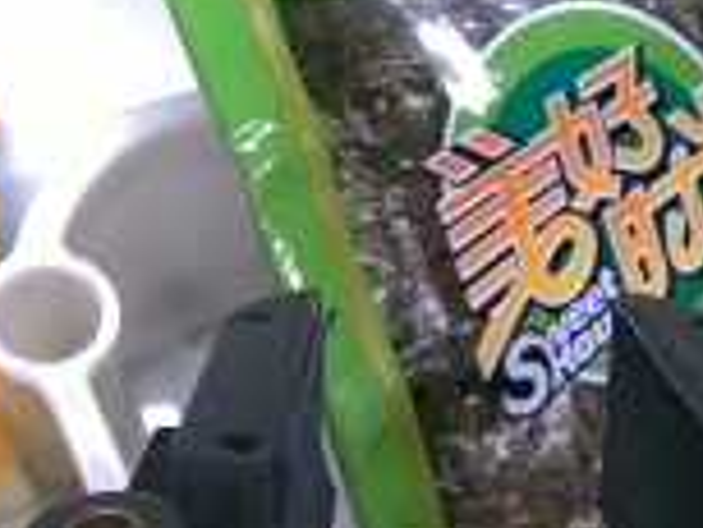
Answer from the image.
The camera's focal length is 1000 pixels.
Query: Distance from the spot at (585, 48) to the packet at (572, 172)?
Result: 0.017 m
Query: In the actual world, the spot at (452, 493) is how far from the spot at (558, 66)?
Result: 0.057 m
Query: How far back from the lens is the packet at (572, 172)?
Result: 0.132 m
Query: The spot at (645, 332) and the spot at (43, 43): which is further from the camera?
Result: The spot at (43, 43)
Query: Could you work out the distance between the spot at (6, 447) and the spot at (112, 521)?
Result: 0.061 m
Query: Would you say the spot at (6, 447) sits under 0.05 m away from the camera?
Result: No
